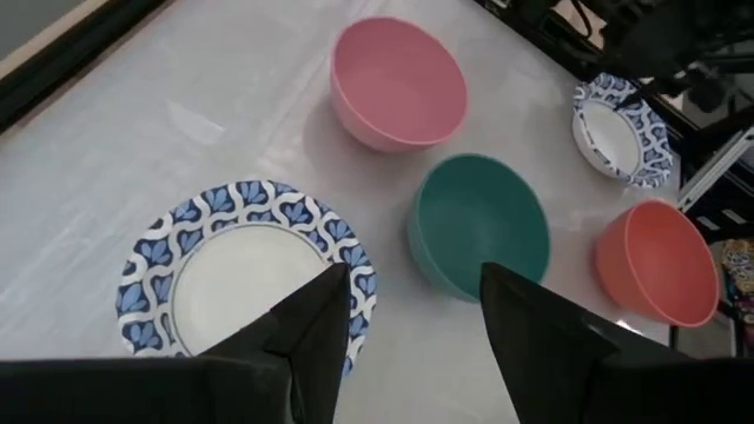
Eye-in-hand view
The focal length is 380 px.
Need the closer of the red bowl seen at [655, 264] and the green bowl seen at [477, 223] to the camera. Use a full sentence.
Between the green bowl seen at [477, 223] and the red bowl seen at [655, 264], the nearer to the camera turns out to be the green bowl.
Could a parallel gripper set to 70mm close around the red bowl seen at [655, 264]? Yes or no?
No
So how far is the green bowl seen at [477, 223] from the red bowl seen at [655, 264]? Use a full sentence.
The 3D distance between the green bowl seen at [477, 223] and the red bowl seen at [655, 264] comes to 0.285m.
